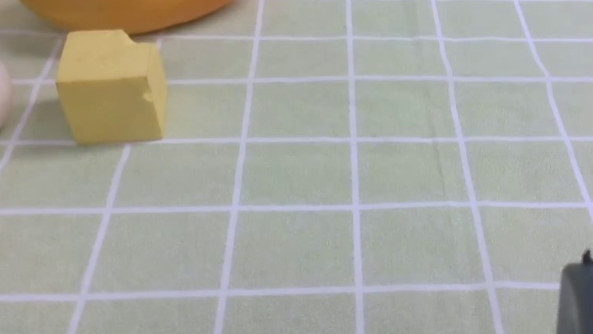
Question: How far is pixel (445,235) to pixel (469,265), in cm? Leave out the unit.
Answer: 1.6

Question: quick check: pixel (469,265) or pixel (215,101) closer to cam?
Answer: pixel (469,265)

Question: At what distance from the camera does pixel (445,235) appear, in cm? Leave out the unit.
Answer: 26.7

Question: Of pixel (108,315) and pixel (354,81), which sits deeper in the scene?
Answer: pixel (354,81)

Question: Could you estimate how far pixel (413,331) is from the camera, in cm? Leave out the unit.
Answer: 23.9

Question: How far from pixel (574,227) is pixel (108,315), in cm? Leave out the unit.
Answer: 17.3

